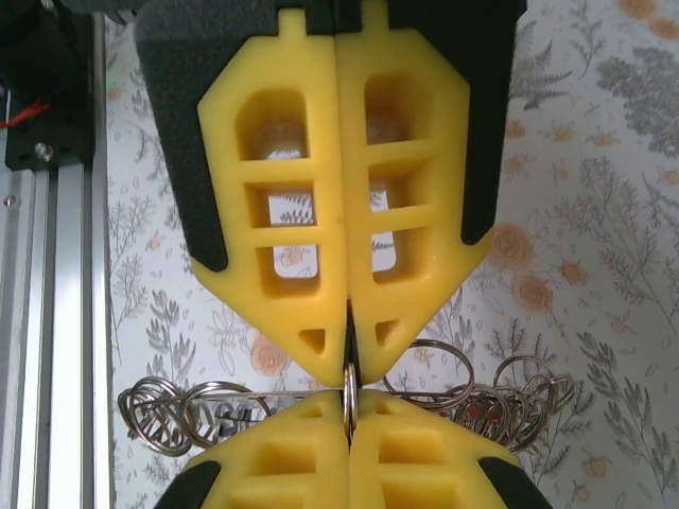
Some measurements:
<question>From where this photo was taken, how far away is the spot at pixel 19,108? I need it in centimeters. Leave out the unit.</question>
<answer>37.2</answer>
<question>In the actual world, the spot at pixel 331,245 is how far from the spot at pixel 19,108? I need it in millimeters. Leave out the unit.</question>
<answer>442</answer>
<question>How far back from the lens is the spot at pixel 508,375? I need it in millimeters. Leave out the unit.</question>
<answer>290</answer>
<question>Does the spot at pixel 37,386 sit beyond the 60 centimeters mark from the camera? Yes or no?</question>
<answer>no</answer>
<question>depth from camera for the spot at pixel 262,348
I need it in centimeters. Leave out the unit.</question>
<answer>29.9</answer>
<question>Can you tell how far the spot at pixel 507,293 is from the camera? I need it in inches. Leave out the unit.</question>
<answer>12.3</answer>
